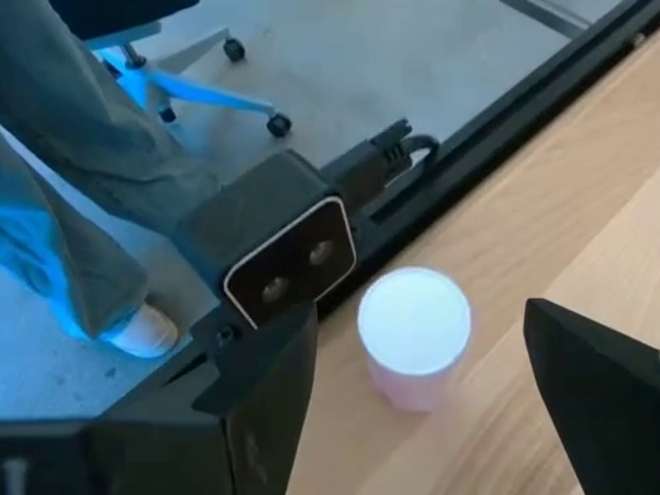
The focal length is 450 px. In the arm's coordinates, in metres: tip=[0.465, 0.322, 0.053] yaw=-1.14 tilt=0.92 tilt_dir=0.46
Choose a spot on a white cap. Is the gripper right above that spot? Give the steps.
White cap: pixel (414, 330)
Where the gripper would land: (430, 323)
Error right in the picture ~ -0.004 m
Error up in the picture ~ -0.005 m
Picture right, in the arm's axes = (cos(yaw), sin(yaw)) = (cos(-1.14), sin(-1.14)) = (0.418, -0.909)
Picture up, in the arm's axes = (-sin(yaw), cos(yaw)) = (0.909, 0.418)
Move = error right * picture right + error up * picture up = -0.004 * (0.418, -0.909) + (-0.005) * (0.909, 0.418) = (-0.006, 0.002) m
Goal = tip + move = (0.465, 0.322) + (-0.006, 0.002) = (0.459, 0.324) m
Length of the move = sqrt((-0.006)**2 + 0.002**2) = 0.006 m
Lined up (within 0.02 m)? 0.006 < 0.02, so yes
